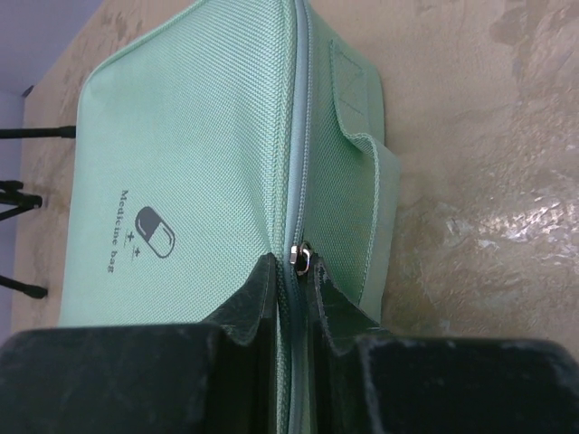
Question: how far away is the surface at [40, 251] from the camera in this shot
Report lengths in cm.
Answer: 56.6 centimeters.

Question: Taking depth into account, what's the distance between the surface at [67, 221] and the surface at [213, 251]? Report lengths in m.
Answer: roughly 0.451 meters

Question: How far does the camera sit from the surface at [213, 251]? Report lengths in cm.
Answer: The surface at [213, 251] sits about 16.6 centimeters away.

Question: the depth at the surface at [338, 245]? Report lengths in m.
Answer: 0.155 meters.

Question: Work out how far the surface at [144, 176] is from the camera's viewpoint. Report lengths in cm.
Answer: Somewhere near 20.4 centimeters.

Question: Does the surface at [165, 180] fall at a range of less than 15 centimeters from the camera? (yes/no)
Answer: no

